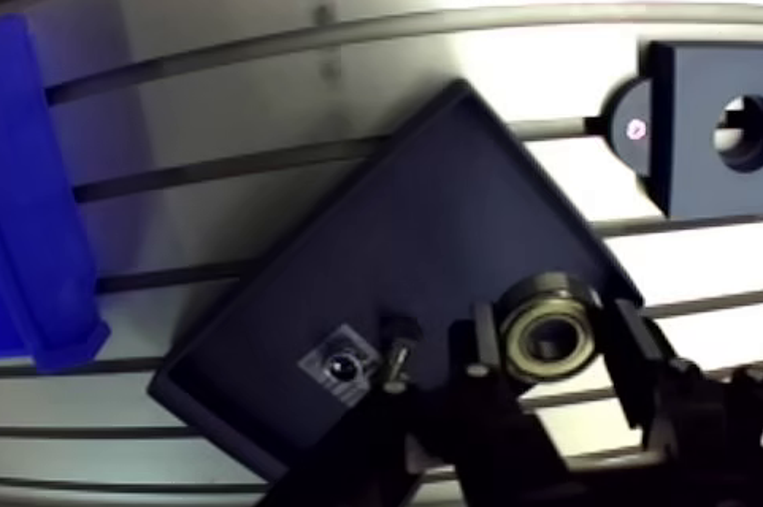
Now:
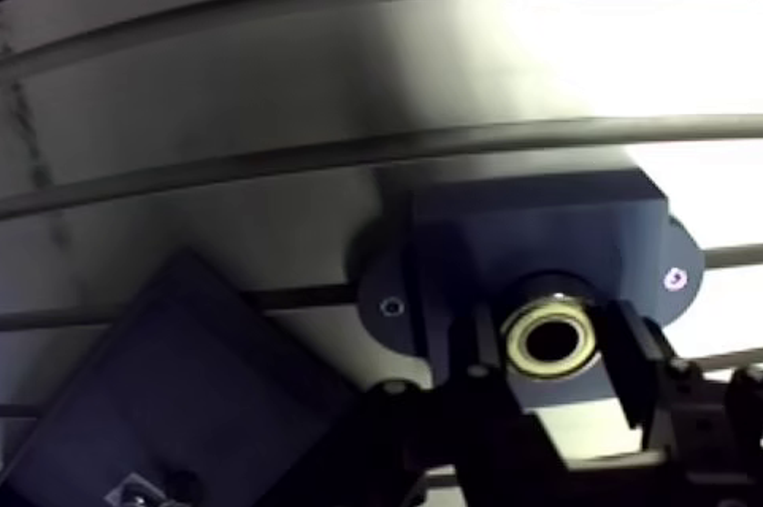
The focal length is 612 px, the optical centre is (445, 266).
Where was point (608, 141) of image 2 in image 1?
out of view
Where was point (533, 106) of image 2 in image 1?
out of view
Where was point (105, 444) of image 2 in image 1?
[321, 294]
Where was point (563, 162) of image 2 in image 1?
[741, 33]
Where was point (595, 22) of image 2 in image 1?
out of view
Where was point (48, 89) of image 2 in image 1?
out of view
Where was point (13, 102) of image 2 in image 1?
out of view
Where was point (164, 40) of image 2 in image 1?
out of view
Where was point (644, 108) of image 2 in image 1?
out of view
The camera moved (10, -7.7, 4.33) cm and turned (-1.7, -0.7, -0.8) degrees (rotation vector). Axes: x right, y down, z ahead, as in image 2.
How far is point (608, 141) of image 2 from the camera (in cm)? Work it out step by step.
In image 1: out of view, so can't triangulate
Depth ~ 18.7 cm
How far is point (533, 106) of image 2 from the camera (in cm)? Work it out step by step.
In image 1: out of view, so can't triangulate
Depth ~ 17.8 cm
